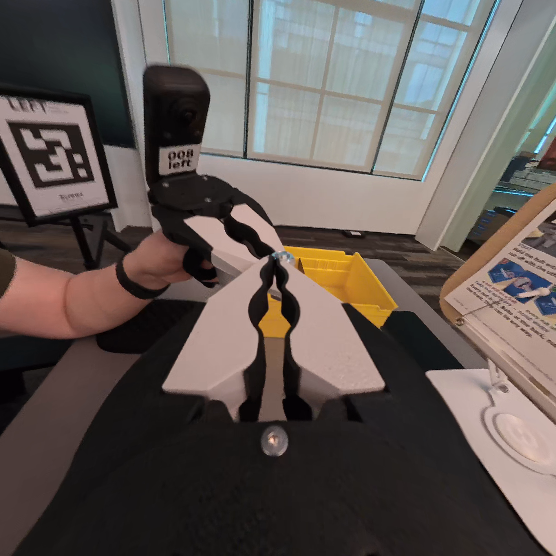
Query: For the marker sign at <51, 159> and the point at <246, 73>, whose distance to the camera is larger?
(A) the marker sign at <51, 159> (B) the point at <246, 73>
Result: B
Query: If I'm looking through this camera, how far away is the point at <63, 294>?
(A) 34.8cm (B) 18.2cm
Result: A
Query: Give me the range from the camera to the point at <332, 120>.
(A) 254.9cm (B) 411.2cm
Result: A
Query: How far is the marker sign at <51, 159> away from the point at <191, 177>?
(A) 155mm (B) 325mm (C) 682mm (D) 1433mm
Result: C
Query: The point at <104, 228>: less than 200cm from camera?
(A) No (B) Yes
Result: B
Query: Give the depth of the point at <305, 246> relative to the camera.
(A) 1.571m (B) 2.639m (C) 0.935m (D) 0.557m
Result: B
